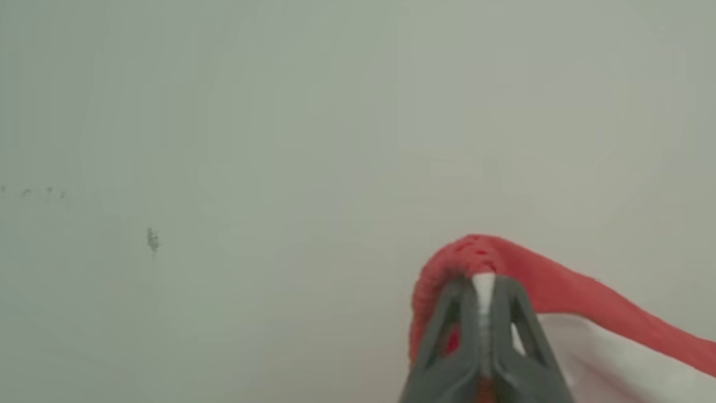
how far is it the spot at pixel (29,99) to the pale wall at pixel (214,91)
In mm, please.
Straight line: 59 millimeters.
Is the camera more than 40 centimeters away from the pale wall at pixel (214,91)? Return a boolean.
false
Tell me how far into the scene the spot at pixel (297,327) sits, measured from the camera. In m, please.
0.245 meters, roughly.
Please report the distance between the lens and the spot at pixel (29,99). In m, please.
0.197 meters from the camera.
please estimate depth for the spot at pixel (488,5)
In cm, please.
24.6 centimeters or so.
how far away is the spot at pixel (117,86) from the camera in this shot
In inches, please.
Somewhere near 8.0 inches.
